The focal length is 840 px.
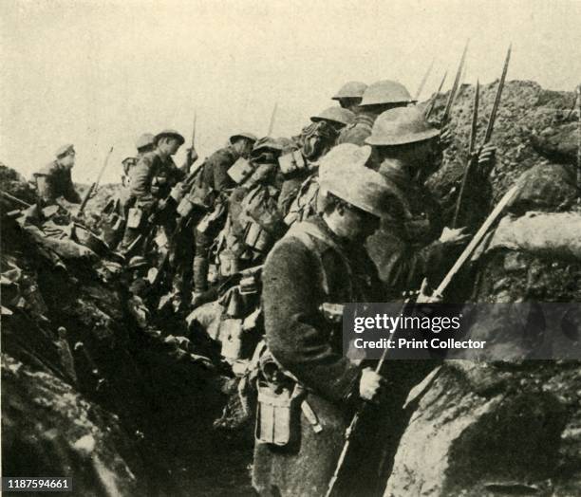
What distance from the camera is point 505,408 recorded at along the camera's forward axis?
170 inches

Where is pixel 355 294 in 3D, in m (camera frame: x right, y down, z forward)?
(0.31, 0.22, 4.08)

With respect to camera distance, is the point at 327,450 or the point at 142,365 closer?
the point at 327,450

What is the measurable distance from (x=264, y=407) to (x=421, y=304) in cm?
92

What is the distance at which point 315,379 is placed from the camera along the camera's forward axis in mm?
3977

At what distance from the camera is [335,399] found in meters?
4.00

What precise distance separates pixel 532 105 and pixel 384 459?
2.04 m

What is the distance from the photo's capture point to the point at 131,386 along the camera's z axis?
4625 mm

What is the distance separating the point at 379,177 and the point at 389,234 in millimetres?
304

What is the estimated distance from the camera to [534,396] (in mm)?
4312

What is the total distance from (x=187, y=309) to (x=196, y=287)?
17.0 inches

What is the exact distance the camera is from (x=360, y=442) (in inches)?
161

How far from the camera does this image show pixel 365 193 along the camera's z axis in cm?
390

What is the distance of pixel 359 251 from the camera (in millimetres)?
4027

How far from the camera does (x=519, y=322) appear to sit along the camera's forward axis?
14.2 ft

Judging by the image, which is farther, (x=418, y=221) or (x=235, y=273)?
(x=235, y=273)

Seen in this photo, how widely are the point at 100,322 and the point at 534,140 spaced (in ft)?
8.46

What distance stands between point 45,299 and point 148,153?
4.85 ft

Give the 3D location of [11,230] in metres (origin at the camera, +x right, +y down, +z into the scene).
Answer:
(-1.51, -0.10, 4.58)

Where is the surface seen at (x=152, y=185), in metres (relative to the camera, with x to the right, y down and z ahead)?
(-1.06, -0.49, 6.49)
